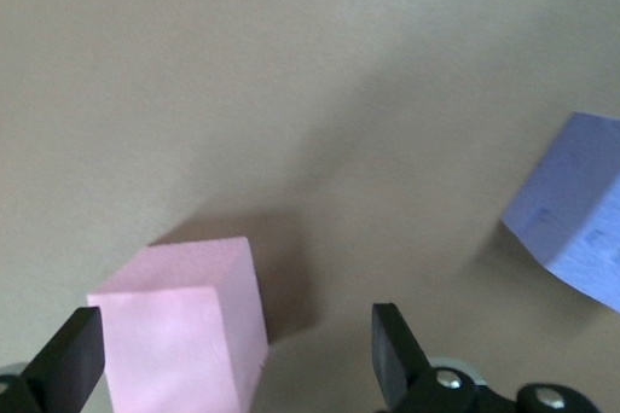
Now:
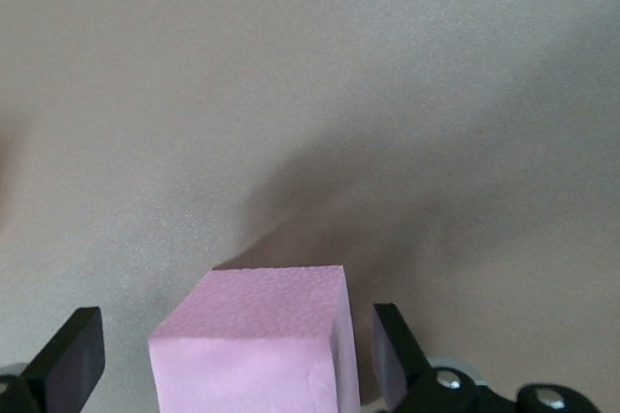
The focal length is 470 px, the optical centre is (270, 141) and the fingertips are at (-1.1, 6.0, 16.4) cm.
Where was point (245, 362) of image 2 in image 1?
[158, 309]
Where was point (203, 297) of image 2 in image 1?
[135, 266]
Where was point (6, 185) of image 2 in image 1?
out of view
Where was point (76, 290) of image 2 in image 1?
[40, 270]
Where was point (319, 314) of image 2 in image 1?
[214, 270]
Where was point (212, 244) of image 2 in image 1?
[145, 226]
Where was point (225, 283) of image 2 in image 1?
[154, 255]
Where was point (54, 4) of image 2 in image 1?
[7, 35]
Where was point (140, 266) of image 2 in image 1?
[90, 247]
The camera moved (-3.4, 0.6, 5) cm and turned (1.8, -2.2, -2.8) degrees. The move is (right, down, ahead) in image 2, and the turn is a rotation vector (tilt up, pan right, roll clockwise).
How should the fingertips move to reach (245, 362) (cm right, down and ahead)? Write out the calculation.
In image 1: (158, 309)
Lens distortion: small
With the camera's turn undone = (158, 309) rotated by (-1.8, 2.2, 2.8) degrees = (167, 319)
Parallax in x = 167 - 245 = -78 px
Pixels from centre = 167 - 270 = -103 px
Depth = (focal length × move right - pixels from centre × move ahead) / parallax = (470 × (-3.4) - (-103) × 5) / (-78) = (-1598 - (-515)) / (-78) = -1083 / (-78) = 13.9 cm
Right of the camera = (x - centre x) × depth / focal length = (245 - 270) × 13.9 / 470 = -0.7 cm
Down from the camera = (y - centre y) × depth / focal length = (362 - 141) × 13.9 / 470 = 6.5 cm
Offset = (right, down, depth) - fingertips = (-0.7, 6.5, 13.9) - (-1.1, 6.0, 16.4) = (0.4, 0.5, -2.5) cm
Is that point where the fingertips would close? maybe
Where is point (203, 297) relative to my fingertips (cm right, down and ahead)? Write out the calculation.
In image 1: (135, 266)
Lens distortion: small
With the camera's turn undone = (135, 266) rotated by (-1.8, 2.2, 2.8) degrees = (147, 274)
Parallax in x = 147 - 203 = -56 px
Pixels from centre = 147 - 270 = -123 px
Depth = (focal length × move right - pixels from centre × move ahead) / parallax = (470 × (-3.4) - (-123) × 5) / (-56) = (-1598 - (-615)) / (-56) = -983 / (-56) = 17.6 cm
Right of the camera = (x - centre x) × depth / focal length = (203 - 270) × 17.6 / 470 = -2.5 cm
Down from the camera = (y - centre y) × depth / focal length = (297 - 141) × 17.6 / 470 = 5.8 cm
Offset = (right, down, depth) - fingertips = (-2.5, 5.8, 17.6) - (-1.1, 6.0, 16.4) = (-1.4, -0.2, 1.2) cm
Is that point where the fingertips would close? maybe
